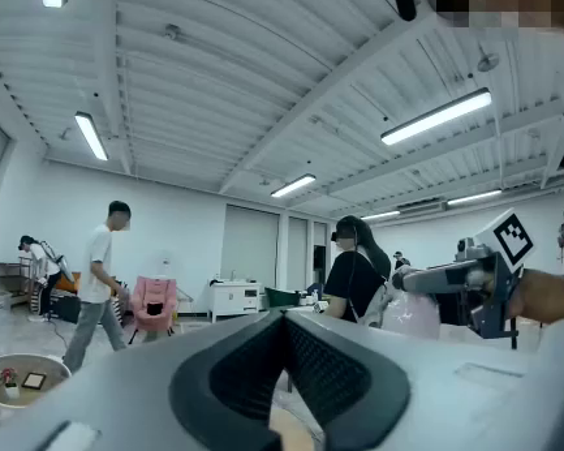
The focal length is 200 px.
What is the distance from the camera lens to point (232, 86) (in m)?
1.71

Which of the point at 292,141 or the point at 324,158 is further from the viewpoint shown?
the point at 324,158

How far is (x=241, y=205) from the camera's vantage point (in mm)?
4794

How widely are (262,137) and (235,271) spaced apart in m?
3.10

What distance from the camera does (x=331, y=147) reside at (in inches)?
110.23

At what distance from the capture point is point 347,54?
129.6cm

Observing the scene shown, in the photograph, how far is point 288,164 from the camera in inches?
133.52

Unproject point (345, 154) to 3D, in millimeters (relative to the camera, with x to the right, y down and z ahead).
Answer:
(1024, -1144, 2955)

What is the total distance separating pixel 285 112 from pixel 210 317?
4.04 metres

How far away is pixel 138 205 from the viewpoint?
3.51 m

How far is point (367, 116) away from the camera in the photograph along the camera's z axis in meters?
2.04

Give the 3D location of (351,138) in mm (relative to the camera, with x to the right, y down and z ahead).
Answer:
(970, -1222, 2533)

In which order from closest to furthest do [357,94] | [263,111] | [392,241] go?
[357,94], [263,111], [392,241]

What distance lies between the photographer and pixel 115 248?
3147mm

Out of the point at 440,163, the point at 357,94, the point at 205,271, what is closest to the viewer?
the point at 357,94

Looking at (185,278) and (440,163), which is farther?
(185,278)

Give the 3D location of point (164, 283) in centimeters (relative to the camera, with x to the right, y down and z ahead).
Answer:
(-194.4, 97.0, 293.9)

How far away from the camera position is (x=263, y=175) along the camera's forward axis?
3.53 metres

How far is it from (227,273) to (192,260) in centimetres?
85.5

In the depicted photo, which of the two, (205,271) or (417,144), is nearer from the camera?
(417,144)

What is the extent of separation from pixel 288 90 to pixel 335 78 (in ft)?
1.70

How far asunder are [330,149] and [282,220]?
2.74 m

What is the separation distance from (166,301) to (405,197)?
549.4cm
